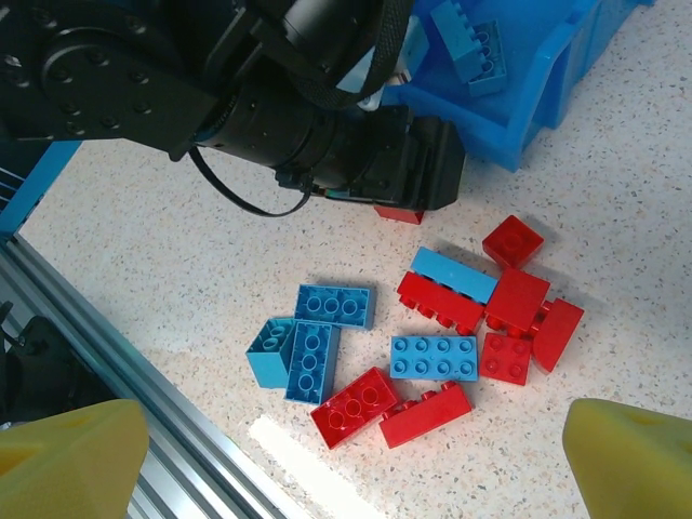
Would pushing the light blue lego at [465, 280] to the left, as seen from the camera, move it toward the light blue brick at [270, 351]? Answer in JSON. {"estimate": "yes"}
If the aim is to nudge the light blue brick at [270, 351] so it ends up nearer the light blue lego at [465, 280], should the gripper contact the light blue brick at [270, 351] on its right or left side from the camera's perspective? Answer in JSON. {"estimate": "left"}
